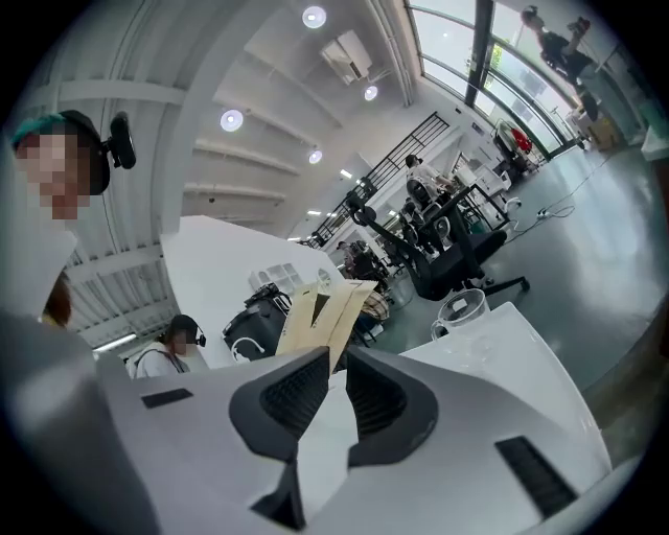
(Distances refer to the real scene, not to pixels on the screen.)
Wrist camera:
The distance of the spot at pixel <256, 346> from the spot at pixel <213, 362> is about fifty-six centimetres.
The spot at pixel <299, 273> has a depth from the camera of three hundred sixty-four centimetres.
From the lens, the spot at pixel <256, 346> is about one hundred nine centimetres away.
